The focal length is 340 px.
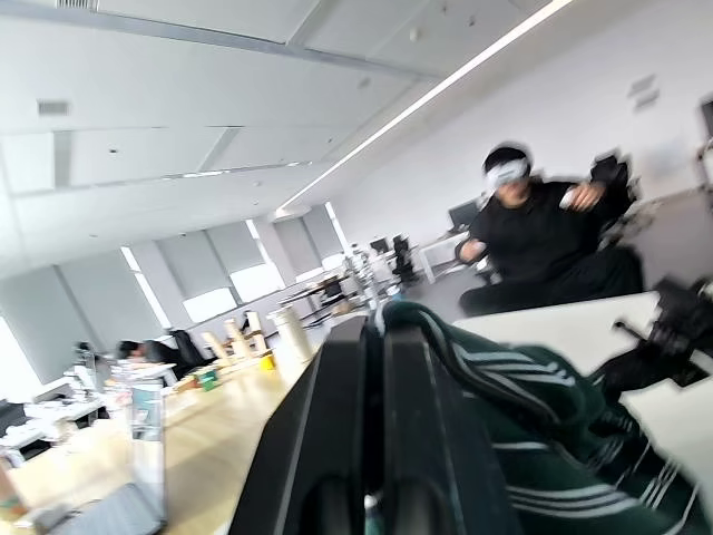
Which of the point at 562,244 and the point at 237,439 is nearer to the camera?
the point at 237,439

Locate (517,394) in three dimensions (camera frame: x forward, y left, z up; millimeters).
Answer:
(98, -44, -30)

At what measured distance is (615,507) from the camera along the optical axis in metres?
0.087

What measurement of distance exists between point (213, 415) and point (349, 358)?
3.272 feet

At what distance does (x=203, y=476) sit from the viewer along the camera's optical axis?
61.4 cm

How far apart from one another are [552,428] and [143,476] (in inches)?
31.37

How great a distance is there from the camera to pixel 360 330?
0.085 metres

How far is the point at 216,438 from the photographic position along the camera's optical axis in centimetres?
74.8

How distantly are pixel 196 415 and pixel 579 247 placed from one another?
1.415 metres

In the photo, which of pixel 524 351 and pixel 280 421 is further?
pixel 524 351

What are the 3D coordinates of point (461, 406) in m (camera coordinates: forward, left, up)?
(0.063, -0.018, -0.021)

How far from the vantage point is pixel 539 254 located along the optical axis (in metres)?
1.315

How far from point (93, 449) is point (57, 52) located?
2.074 metres

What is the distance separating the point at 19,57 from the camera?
1682mm

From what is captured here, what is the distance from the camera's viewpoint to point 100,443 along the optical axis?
1.086 m

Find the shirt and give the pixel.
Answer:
(500, 412)

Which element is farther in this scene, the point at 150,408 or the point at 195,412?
the point at 195,412

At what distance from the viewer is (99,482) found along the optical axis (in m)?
0.761
